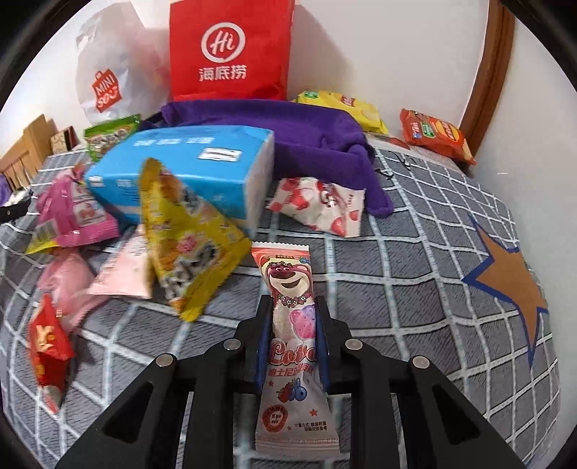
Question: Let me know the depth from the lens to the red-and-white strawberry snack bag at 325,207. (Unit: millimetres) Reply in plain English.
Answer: Seen from the camera, the red-and-white strawberry snack bag at 325,207 lies at a depth of 167 mm.

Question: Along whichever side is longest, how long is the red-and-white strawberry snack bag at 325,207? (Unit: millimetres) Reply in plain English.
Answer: From one end to the other, the red-and-white strawberry snack bag at 325,207 is roughly 72 mm.

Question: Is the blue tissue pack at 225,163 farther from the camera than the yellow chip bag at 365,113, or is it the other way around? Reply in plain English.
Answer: Looking at the blue tissue pack at 225,163 and the yellow chip bag at 365,113, the one further back is the yellow chip bag.

